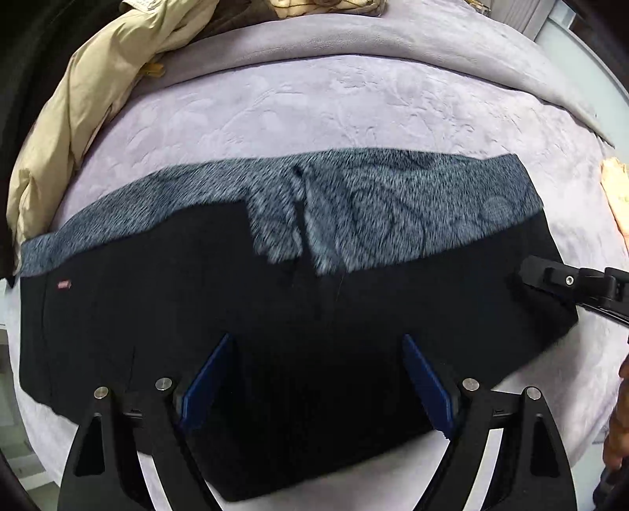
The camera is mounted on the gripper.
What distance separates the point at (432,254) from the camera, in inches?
I'd say 5.1in.
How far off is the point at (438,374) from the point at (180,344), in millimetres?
Just about 127mm.
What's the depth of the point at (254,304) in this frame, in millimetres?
Close to 122mm.
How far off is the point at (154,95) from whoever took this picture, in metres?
0.161m from the camera.
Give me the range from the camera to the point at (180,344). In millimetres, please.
Somewhere near 115mm.
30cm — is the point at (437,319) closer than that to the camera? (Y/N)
Y
